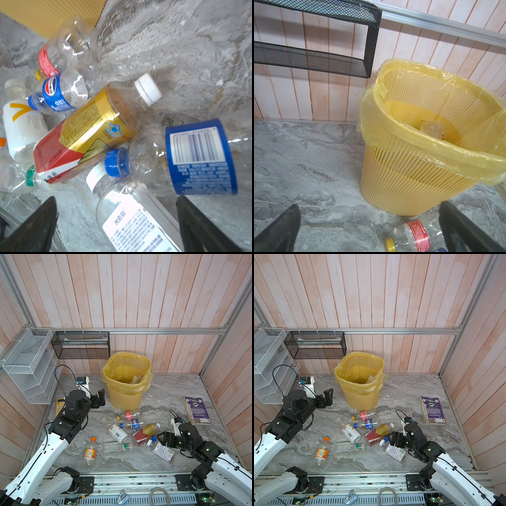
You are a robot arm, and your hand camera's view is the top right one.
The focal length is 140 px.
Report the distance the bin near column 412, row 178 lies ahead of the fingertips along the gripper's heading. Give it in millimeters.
~120 mm
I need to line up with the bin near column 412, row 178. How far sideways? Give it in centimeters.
right 8 cm
